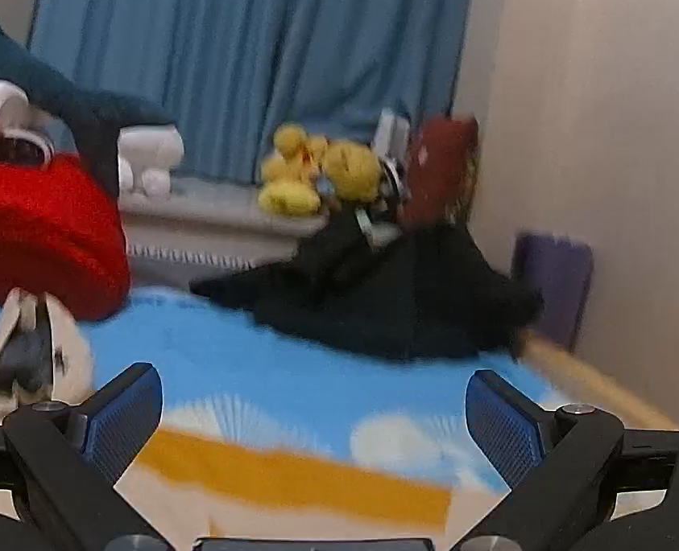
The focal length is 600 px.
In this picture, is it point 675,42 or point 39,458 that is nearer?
point 39,458

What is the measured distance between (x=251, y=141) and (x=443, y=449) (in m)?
1.661

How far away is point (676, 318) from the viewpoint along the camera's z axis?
127.9 centimetres

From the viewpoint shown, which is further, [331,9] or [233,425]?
[331,9]

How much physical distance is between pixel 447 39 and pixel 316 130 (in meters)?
0.669

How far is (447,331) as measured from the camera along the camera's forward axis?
3.841 feet

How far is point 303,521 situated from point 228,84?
188.7cm

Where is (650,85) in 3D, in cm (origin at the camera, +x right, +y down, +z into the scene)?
(83.3, -49.0, 139.5)

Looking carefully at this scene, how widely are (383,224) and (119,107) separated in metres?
0.934

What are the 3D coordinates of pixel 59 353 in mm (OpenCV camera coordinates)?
(-354, 104, 704)

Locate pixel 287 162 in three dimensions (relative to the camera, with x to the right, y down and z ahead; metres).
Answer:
(-0.153, -0.337, 1.770)

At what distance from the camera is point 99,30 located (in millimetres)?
1956

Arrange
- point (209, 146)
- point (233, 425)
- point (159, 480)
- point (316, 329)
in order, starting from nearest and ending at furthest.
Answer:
point (159, 480) → point (233, 425) → point (316, 329) → point (209, 146)

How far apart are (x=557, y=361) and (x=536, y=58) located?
3.341 ft

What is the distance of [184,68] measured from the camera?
2095 mm

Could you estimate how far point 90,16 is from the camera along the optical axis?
1.931 meters

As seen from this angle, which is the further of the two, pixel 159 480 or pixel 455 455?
pixel 455 455

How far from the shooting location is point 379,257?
1279mm

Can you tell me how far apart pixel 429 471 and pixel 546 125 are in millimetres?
1326

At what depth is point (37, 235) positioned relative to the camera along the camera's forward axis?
933mm

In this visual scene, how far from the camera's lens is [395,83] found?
2.355m

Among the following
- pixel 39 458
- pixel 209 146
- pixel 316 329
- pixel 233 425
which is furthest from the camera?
pixel 209 146

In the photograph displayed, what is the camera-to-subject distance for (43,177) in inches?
40.23
